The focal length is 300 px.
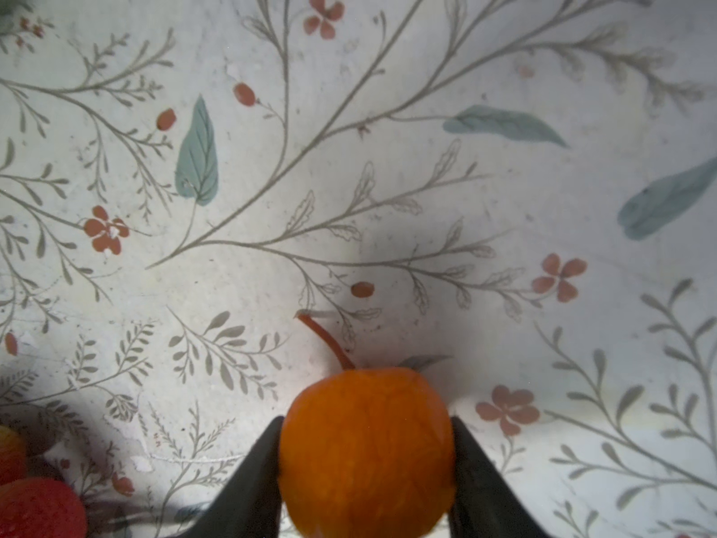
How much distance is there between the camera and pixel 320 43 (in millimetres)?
91

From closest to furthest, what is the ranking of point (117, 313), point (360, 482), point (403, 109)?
1. point (360, 482)
2. point (403, 109)
3. point (117, 313)

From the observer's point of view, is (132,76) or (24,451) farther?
(24,451)

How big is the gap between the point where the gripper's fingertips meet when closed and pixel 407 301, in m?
0.042

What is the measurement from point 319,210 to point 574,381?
3.92 inches

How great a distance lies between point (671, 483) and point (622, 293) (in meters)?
0.065

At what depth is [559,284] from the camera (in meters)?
0.091

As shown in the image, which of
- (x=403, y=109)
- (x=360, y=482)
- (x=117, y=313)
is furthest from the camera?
(x=117, y=313)

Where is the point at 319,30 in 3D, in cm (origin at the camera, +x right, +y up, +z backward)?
(-1.2, 6.7, -9.0)

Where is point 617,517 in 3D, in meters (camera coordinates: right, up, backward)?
(0.091, -0.081, -0.104)

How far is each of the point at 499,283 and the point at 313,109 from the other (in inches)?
3.11

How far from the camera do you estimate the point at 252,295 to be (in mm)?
114

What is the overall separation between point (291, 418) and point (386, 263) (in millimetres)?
51

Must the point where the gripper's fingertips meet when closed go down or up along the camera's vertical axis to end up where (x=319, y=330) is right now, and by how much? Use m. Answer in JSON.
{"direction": "up", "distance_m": 0.028}

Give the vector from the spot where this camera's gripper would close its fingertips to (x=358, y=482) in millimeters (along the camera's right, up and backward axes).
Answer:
(-2, 4, 27)

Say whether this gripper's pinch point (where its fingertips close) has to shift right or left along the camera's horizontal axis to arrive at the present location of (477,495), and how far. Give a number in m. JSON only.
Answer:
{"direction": "right", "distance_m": 0.025}

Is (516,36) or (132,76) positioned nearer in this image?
(516,36)

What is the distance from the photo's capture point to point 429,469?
7.2 cm

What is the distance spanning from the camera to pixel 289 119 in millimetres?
98

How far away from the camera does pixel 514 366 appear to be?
10.0 centimetres

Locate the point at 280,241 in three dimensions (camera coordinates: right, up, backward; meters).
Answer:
(-0.027, 0.009, -0.107)

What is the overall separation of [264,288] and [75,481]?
0.485ft

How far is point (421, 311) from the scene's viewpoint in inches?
4.03

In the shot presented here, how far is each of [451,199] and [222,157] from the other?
78 millimetres

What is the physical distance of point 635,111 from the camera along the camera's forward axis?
78 mm

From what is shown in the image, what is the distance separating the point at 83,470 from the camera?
155mm

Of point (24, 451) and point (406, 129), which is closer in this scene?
point (406, 129)
